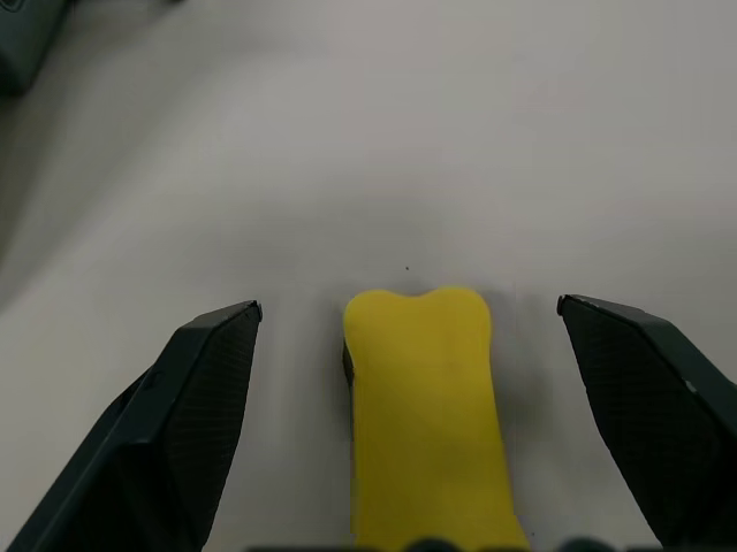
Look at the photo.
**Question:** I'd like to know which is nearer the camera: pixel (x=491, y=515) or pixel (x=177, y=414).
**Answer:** pixel (x=177, y=414)

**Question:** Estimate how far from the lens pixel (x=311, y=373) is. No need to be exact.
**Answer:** roughly 5 inches

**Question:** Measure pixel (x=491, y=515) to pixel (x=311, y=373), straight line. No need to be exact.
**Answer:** roughly 2 inches

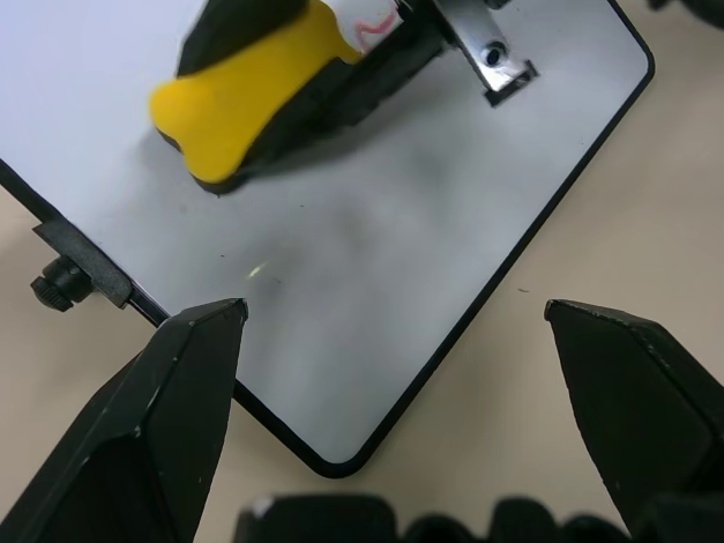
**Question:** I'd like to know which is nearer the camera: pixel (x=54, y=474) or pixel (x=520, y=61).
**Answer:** pixel (x=54, y=474)

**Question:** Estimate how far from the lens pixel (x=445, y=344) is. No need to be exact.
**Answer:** roughly 6 inches

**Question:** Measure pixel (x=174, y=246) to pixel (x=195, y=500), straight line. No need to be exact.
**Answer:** roughly 3 inches

